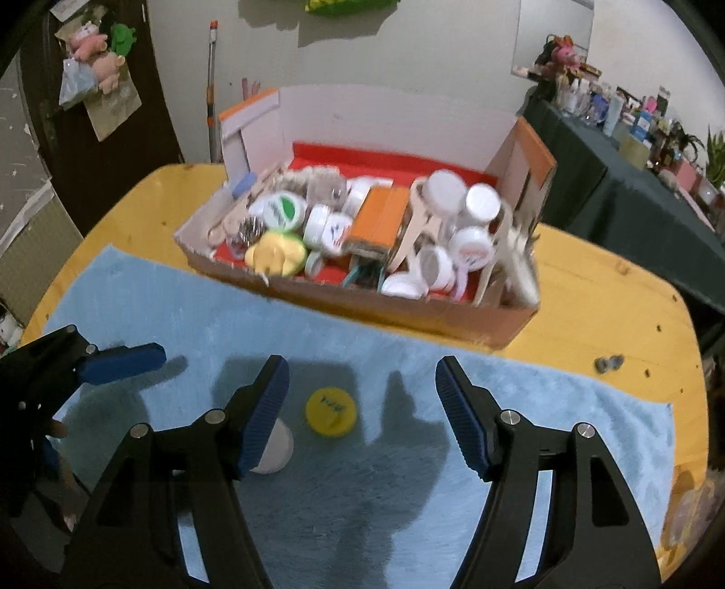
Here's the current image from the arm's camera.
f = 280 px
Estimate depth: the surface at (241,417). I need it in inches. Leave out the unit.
2.9
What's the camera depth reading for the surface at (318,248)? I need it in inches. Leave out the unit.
7.8
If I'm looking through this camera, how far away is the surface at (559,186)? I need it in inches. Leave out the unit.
21.1
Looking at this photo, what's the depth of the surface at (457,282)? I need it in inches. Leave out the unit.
7.3
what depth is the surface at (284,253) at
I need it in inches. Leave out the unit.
7.2
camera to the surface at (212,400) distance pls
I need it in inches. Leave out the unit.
6.3
